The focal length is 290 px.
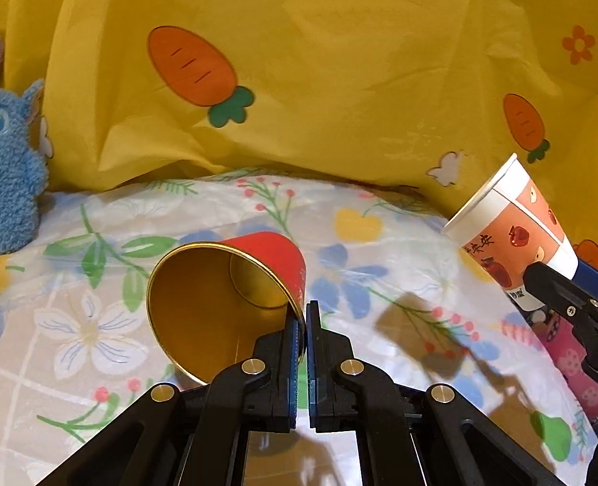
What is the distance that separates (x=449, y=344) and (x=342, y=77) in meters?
0.303

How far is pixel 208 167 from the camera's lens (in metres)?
0.370

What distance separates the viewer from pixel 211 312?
0.152 meters

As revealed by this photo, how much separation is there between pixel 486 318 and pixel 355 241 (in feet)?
0.617

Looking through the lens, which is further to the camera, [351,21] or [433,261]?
[433,261]

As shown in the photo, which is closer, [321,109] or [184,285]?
[184,285]

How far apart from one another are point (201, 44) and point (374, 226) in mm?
318

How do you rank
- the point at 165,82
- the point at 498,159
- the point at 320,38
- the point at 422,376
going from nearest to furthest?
the point at 422,376 → the point at 320,38 → the point at 165,82 → the point at 498,159

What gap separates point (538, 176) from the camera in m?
0.451

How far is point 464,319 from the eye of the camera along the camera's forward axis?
0.274 m

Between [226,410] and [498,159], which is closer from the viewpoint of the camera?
[226,410]

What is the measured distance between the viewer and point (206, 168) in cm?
36.9

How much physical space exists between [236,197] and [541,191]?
61.7cm

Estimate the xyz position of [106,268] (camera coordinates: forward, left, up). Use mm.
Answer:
(228, 180, -24)

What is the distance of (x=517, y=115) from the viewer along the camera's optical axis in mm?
377

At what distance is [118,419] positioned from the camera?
53mm

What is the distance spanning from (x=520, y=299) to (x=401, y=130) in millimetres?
244

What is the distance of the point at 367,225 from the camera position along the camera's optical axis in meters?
0.363

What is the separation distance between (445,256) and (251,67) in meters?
0.340

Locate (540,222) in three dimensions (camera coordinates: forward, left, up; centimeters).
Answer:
(11.8, -13.1, 1.1)

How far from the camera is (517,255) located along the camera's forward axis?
0.414 ft

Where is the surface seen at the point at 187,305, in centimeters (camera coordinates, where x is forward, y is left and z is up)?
(14.0, 5.8, -3.2)

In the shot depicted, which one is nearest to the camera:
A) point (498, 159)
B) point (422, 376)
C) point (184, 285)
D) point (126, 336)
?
point (184, 285)
